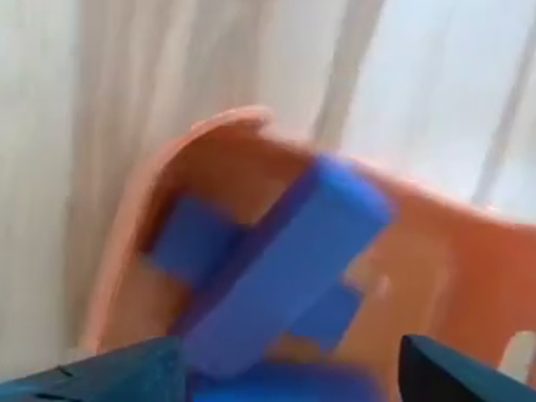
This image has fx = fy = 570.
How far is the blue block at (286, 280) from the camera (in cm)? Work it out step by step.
Real size ≈ 2.8 cm
Edge pixels: (242, 239), (311, 303)
Size in pixels = √((311 − 242)² + (303 − 239)²) = 94 px
Distance from the camera = focal length × real size / size in pixels = 570 × 2.8 / 94 = 17.0 cm
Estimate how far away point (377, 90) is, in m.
0.205
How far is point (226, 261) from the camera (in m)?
0.173
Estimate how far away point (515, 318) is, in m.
0.197
